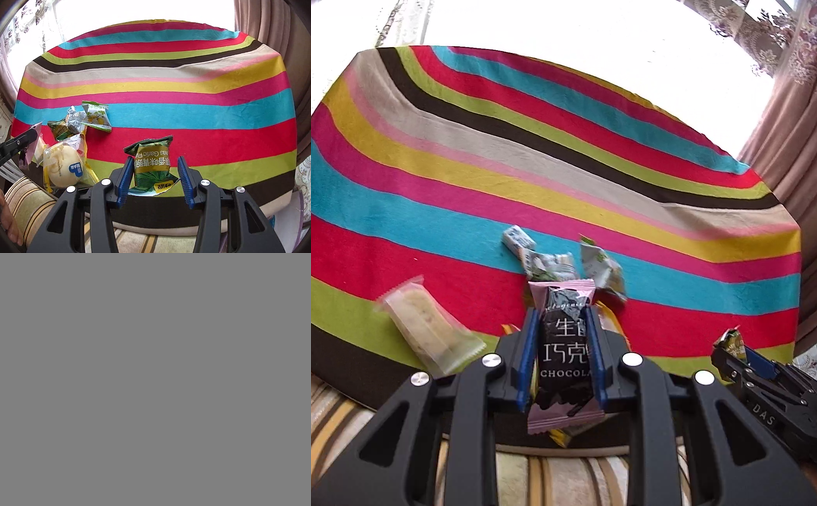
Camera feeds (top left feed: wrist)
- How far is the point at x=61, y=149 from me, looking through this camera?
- 14.3 cm
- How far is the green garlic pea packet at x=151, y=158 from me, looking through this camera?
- 10.6 cm
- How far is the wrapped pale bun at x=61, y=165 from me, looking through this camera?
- 13.1 cm
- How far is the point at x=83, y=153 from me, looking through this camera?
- 15.7 cm
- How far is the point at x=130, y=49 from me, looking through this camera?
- 39.6 cm
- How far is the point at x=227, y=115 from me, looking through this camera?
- 22.3 cm
